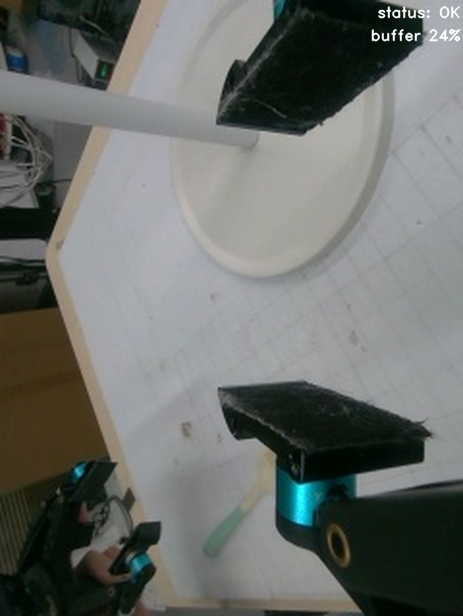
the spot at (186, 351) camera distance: 0.425 metres
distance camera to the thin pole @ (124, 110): 0.230 metres
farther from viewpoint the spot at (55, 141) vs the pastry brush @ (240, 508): the spot at (55, 141)
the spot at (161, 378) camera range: 0.470 metres
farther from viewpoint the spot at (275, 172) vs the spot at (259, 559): the spot at (259, 559)
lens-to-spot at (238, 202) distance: 0.324 metres
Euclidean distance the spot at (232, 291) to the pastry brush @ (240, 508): 0.204 metres
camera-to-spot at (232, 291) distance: 0.359 metres
